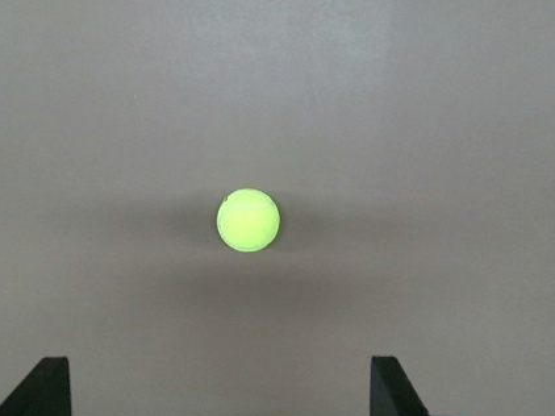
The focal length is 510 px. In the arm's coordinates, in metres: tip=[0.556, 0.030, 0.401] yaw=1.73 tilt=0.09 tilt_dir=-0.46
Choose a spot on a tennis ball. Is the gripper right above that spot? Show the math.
Tennis ball: pixel (247, 213)
Spot straight below the gripper: (263, 172)
Error right in the picture ≈ -0.011 m
Error up in the picture ≈ -0.019 m
Picture right, in the arm's axes = (cos(yaw), sin(yaw)) = (cos(1.73), sin(1.73)) = (-0.159, 0.987)
Picture up, in the arm's axes = (-sin(yaw), cos(yaw)) = (-0.987, -0.159)
Move = error right · picture right + error up · picture up = -0.011 · (-0.159, 0.987) + (-0.019) · (-0.987, -0.159) = (0.021, -0.008) m
Target = tip + move = (0.556, 0.030) + (0.021, -0.008) = (0.577, 0.022) m
Length of the move = √(0.021² + (-0.008)²) = 0.022 m
Lined up (within 0.02 m)? 0.022 ≥ 0.02, so no
